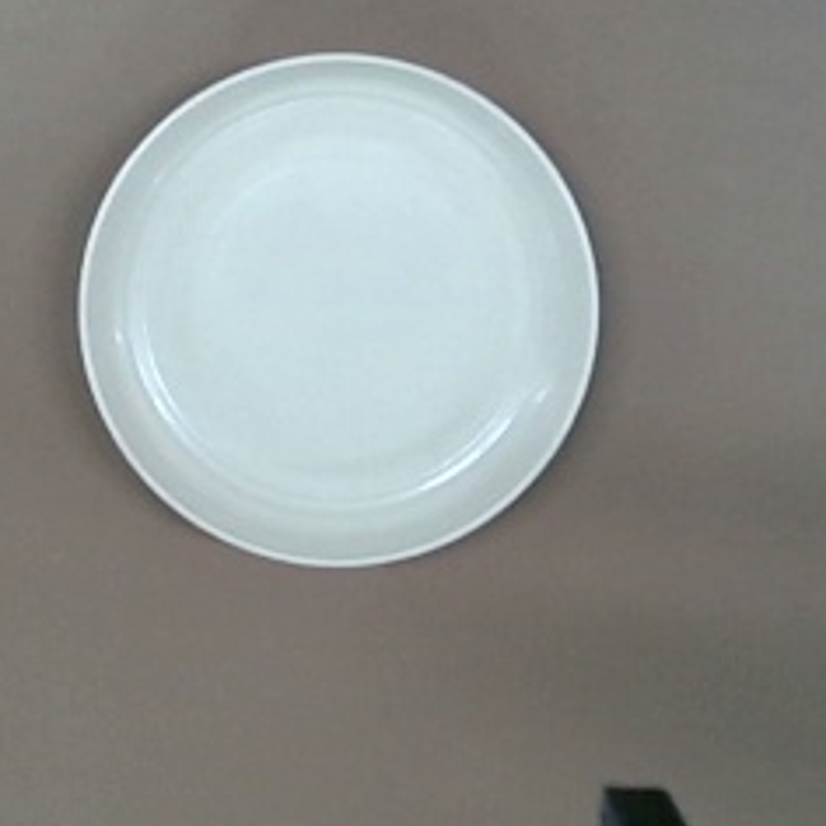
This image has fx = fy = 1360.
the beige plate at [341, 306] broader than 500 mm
nope
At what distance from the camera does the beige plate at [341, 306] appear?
Roughly 538 mm from the viewpoint.
